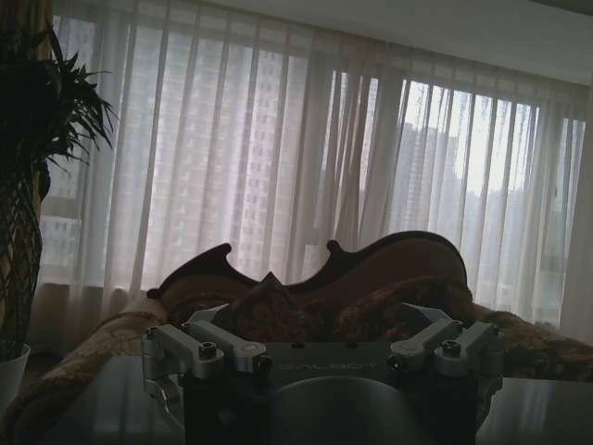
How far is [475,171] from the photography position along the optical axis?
106.15 inches

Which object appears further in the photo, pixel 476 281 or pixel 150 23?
pixel 476 281

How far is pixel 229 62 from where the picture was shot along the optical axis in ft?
7.666

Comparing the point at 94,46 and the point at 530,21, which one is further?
the point at 94,46

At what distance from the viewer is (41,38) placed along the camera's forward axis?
1435 mm

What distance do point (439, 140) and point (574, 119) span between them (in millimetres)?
1162

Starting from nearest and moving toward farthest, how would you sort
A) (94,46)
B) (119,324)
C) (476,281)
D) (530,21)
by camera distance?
(119,324) < (530,21) < (94,46) < (476,281)

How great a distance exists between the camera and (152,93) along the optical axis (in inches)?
89.06

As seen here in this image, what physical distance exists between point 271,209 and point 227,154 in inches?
17.95

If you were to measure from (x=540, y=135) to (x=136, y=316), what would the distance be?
3041 mm

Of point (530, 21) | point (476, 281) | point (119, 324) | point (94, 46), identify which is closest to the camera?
point (119, 324)

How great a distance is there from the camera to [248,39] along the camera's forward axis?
235.3cm

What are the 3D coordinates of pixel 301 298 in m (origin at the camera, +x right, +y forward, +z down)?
(0.019, 1.794, 0.364)

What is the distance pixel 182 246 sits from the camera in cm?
232.4

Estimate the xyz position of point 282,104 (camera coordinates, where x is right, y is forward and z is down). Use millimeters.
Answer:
(-103, 2411, -793)

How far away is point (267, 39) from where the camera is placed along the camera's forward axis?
237.3cm

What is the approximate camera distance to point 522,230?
2.782 meters

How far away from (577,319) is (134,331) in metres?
2.439

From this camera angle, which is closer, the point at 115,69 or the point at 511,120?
the point at 115,69

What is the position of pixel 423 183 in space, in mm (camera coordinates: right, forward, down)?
(916, 2639, -298)

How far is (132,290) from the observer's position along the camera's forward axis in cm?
227.4

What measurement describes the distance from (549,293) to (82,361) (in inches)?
125.88

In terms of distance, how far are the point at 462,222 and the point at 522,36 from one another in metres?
1.229
